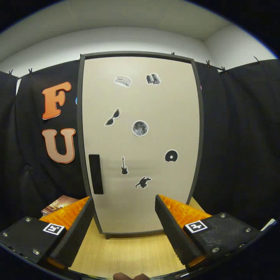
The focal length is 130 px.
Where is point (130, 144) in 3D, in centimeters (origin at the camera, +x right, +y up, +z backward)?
(-2.5, -1.2, -33.7)

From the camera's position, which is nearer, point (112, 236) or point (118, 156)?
point (118, 156)

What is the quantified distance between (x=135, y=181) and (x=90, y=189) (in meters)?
0.138

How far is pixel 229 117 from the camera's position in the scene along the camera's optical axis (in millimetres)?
864

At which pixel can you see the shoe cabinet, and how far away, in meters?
(140,144), 0.341 meters

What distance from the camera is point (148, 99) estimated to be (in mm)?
330

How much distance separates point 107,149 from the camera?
32.9 cm

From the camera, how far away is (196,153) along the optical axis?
1.218ft

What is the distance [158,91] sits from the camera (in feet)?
1.087

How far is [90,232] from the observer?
47.9 cm

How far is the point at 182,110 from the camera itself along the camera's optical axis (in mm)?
348

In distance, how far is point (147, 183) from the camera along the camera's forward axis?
14.18 inches

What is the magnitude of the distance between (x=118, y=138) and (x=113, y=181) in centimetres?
14.5

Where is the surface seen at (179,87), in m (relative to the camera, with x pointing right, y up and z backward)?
(0.120, 0.180, -0.338)

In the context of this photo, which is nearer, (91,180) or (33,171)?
(91,180)

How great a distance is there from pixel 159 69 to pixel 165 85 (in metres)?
0.064

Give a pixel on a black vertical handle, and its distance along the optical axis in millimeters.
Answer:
(95, 174), 311 millimeters

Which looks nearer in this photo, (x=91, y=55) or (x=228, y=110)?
(x=91, y=55)

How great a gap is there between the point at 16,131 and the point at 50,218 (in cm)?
112.7
